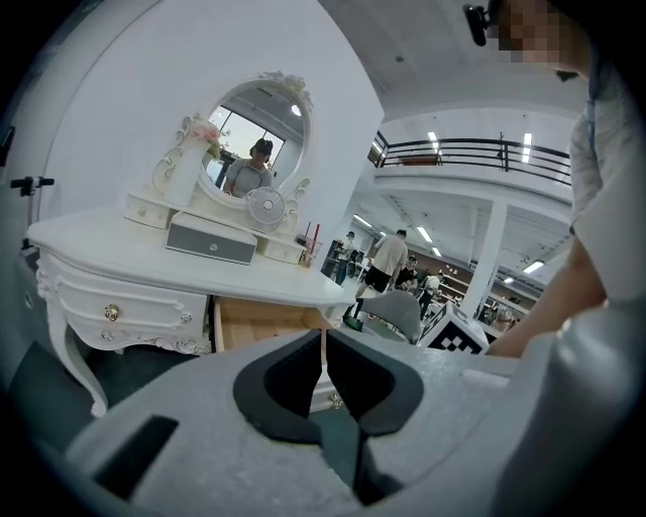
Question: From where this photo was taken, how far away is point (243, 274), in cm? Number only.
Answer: 38.3

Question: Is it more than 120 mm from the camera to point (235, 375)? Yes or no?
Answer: no

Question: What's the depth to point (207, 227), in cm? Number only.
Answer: 36.4

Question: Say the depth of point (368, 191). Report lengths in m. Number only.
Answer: 3.591

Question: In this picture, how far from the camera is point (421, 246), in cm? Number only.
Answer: 507.0

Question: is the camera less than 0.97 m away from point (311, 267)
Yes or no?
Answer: yes

